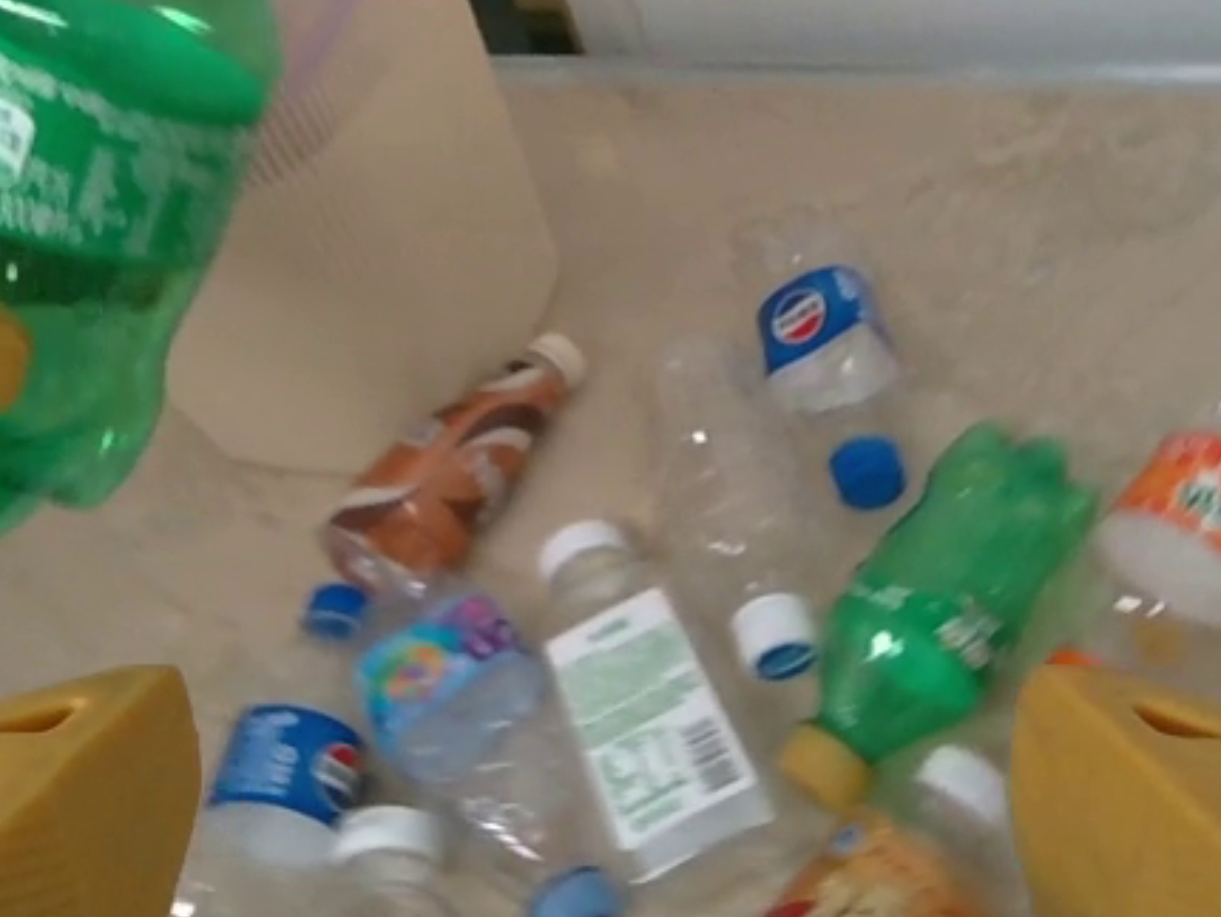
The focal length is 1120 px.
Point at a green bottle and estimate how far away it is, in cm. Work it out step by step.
Location: (946, 591)
Endpoints: (816, 799), (1043, 439)
Span in the image = sqrt((1043 - 816)**2 + (799 - 439)**2) = 426 px
Real span ~ 16.2 cm
Distance = focal length * real span / span in the image = 1120 * 16.2 / 426 = 42.6 cm
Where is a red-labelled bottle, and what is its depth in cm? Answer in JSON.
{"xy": [415, 509], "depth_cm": 51.4}
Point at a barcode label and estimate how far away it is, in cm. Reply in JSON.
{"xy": [711, 756], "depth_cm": 39.8}
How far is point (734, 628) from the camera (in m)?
0.43
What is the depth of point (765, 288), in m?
0.62
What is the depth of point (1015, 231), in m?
0.59
